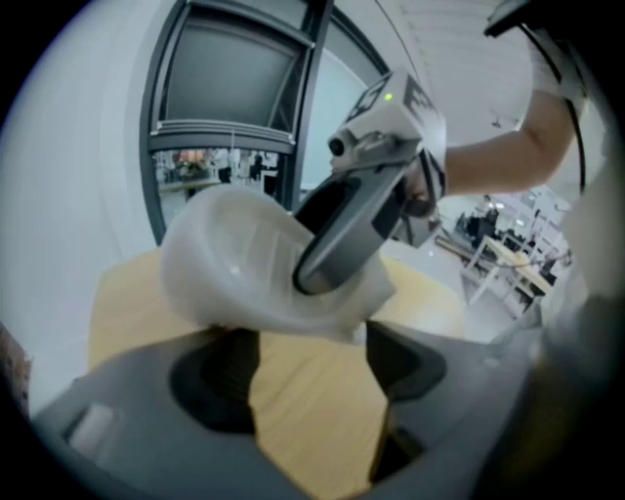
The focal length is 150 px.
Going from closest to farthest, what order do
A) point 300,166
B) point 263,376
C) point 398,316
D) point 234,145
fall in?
point 263,376 → point 398,316 → point 234,145 → point 300,166

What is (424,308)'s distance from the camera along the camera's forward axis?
0.760 ft

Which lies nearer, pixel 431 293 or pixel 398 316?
pixel 398 316

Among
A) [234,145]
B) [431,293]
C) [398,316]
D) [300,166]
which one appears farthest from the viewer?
[300,166]

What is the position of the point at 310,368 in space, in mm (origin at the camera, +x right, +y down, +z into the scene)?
(-5, 132, 137)

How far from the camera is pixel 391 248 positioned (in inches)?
90.60

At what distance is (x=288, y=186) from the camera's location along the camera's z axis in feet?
3.555

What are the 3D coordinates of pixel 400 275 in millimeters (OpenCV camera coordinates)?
(201, 62, 312)

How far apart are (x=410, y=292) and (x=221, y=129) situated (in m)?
1.040

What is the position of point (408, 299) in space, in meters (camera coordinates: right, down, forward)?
(0.182, 0.096, 0.248)

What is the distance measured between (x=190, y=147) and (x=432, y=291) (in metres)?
1.111

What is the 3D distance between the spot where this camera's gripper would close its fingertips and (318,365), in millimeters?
84

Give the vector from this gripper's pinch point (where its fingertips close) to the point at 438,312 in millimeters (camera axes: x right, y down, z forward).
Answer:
(234, 71, 113)

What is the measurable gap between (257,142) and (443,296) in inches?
43.22

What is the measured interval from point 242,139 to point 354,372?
1.042 m

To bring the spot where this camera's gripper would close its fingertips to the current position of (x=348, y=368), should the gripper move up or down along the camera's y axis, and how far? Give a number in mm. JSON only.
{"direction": "down", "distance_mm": 84}

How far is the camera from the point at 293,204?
1134mm

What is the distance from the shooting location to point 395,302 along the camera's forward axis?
0.241 metres

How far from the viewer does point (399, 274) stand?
12.41 inches

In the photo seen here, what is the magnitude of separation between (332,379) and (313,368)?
24 mm

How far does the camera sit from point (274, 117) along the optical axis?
85.2 cm

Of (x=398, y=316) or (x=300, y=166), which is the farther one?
(x=300, y=166)

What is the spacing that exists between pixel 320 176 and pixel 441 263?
258.7 cm

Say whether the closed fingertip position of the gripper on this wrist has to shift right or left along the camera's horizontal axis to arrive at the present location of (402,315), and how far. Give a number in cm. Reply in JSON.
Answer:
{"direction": "right", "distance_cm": 14.0}

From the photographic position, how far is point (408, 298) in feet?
0.822

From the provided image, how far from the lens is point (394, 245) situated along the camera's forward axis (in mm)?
2433
